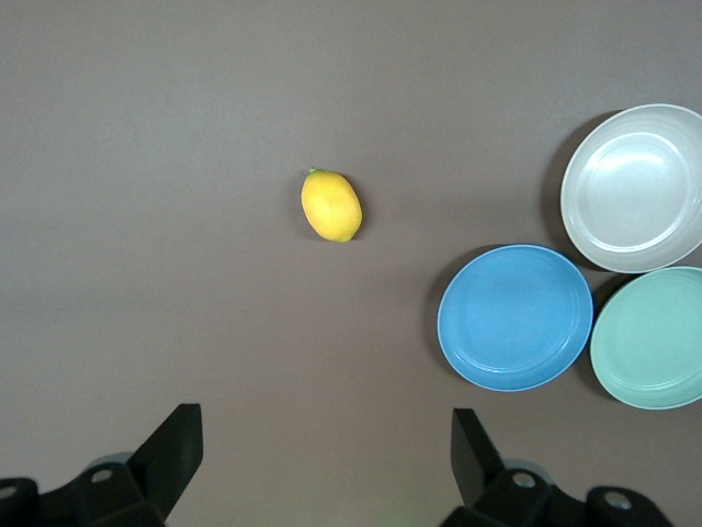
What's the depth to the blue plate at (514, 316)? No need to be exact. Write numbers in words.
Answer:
five hundred fifty-six millimetres
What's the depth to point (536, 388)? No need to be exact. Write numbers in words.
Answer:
five hundred eighty-four millimetres
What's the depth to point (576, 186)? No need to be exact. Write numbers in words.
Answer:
five hundred ten millimetres
